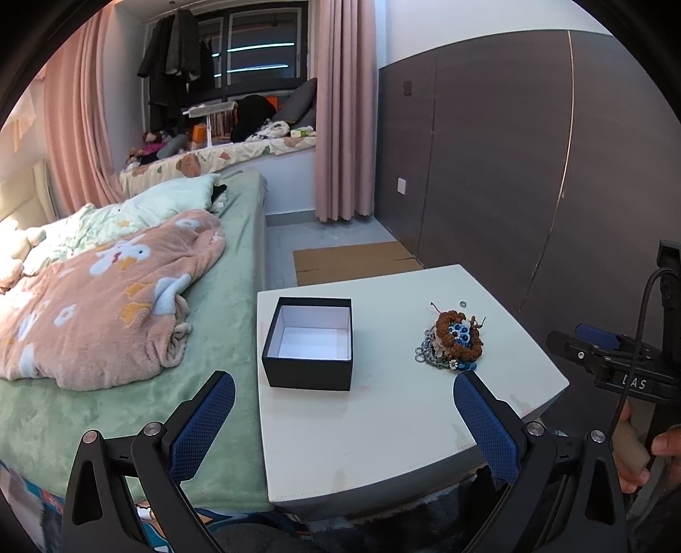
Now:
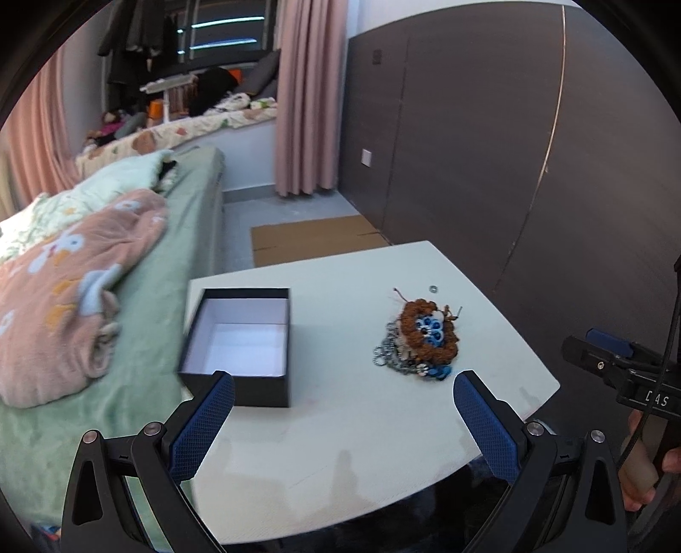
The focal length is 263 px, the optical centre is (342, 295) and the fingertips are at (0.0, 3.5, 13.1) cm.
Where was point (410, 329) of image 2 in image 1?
[444, 332]
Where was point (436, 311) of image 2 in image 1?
[465, 320]
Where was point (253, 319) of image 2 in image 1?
[317, 324]
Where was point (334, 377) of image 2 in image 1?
[384, 369]
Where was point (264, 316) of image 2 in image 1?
[328, 321]
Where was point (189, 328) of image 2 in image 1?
[269, 327]
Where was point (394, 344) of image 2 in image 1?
[431, 345]
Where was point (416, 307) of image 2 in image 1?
[448, 316]
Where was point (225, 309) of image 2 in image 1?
[295, 315]
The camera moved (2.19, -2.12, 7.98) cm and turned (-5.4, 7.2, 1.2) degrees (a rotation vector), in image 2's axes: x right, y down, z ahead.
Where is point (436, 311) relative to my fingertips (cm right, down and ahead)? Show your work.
In image 1: (465, 320)
Lens distortion: too large to triangulate
Depth ≈ 31.4 cm
Right of the camera ≈ 11.7 cm
Down from the camera ≈ 1.9 cm
Offset = (right, down, depth) − fingertips = (11.7, 1.9, 31.4) − (0.0, 3.5, 13.1) = (11.7, -1.6, 18.3) cm
Between the fingers? no
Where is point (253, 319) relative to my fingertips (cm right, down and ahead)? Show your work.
In image 1: (317, 324)
Lens distortion: too large to triangulate
Depth ≈ 30.8 cm
Right of the camera ≈ -11.0 cm
Down from the camera ≈ 2.9 cm
Offset = (right, down, depth) − fingertips = (-11.0, 2.9, 30.8) − (0.0, 3.5, 13.1) = (-11.0, -0.6, 17.7) cm
Between the fingers? no
